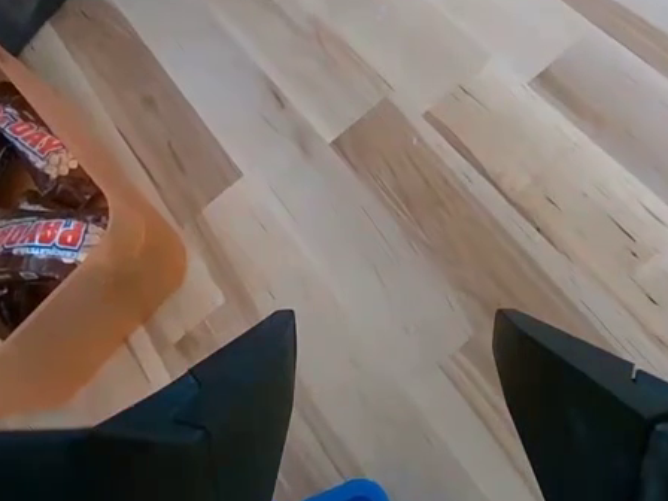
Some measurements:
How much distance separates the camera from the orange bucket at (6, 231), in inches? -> Depth: 8.9 inches.
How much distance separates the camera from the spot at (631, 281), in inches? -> Depth: 7.5 inches.
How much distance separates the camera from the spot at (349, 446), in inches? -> Depth: 8.1 inches.
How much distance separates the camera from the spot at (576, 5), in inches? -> Depth: 9.0 inches.
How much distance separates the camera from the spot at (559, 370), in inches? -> Depth: 3.0 inches.
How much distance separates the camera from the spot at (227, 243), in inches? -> Depth: 9.8 inches.
